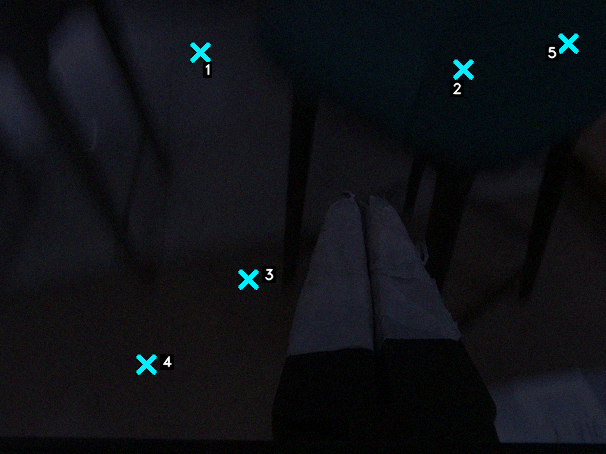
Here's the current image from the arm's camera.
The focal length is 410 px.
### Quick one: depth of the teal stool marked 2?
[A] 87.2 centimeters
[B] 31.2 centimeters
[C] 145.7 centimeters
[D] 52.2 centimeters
[B]

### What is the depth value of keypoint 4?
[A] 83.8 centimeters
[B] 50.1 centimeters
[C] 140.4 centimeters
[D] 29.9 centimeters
[A]

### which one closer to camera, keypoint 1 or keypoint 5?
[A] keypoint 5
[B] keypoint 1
[A]

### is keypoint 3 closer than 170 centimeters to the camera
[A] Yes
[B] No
[A]

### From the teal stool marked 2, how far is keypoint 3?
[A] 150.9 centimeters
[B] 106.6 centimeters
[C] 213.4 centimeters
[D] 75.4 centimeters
[D]

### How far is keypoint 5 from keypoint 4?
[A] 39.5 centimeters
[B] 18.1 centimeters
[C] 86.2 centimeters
[C]

